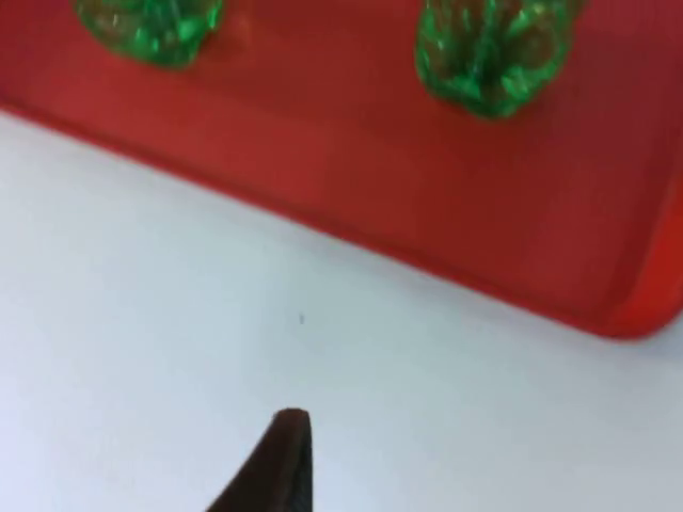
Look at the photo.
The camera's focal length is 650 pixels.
i need the depth for point (457, 34)
No need to be exact. Tell me briefly.
In this image, the depth of point (457, 34) is roughly 0.26 metres.
i need the depth for point (651, 276)
No need to be exact. Tell me briefly.
In this image, the depth of point (651, 276) is roughly 0.27 metres.
i need the depth for point (318, 58)
No need to be exact. Tell me briefly.
In this image, the depth of point (318, 58) is roughly 0.30 metres.
i need the depth for point (362, 266)
No need to be exact. Tell me briefly.
In this image, the depth of point (362, 266) is roughly 0.28 metres.
i need the depth for point (133, 266)
No need to be exact. Tell me briefly.
In this image, the depth of point (133, 266) is roughly 0.28 metres.
i need the depth for point (431, 221)
No need to be exact. Tell me briefly.
In this image, the depth of point (431, 221) is roughly 0.28 metres.
